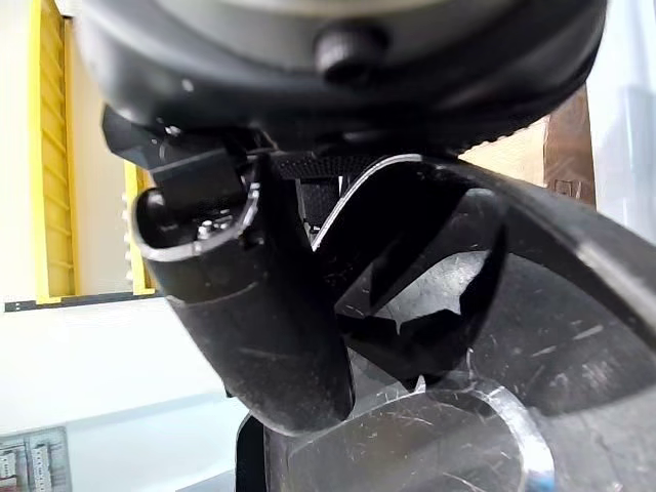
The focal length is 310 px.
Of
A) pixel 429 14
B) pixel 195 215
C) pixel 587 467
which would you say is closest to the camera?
pixel 429 14

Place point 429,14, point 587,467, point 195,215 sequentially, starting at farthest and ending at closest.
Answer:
point 587,467 → point 195,215 → point 429,14

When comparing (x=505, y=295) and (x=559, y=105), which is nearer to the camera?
(x=559, y=105)

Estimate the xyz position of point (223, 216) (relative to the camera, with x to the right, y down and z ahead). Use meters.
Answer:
(-0.020, -0.008, 0.060)

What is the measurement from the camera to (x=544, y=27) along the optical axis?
0.042 metres

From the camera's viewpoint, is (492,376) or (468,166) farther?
(492,376)

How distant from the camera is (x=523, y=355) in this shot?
3.79 inches

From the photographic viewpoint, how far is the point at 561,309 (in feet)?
0.290

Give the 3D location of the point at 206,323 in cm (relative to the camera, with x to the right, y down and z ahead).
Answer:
(-2.5, 1.4, 6.4)

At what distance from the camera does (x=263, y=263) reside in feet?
0.196

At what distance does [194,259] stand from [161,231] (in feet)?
0.035

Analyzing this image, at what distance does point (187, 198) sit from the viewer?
0.059 m

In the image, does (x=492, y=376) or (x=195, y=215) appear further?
(x=492, y=376)

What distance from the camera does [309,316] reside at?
72mm

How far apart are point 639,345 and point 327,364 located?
0.253 feet

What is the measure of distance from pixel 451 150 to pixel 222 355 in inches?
2.61

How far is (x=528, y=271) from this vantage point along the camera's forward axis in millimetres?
90

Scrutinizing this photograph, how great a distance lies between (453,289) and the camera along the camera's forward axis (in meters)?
0.098

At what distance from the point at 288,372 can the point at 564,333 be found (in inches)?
3.10

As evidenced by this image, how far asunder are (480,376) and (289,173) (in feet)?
0.299

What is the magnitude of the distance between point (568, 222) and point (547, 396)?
0.208ft

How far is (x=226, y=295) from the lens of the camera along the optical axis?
0.061 metres

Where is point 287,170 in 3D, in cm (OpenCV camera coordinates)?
(-0.9, -2.0, 7.1)
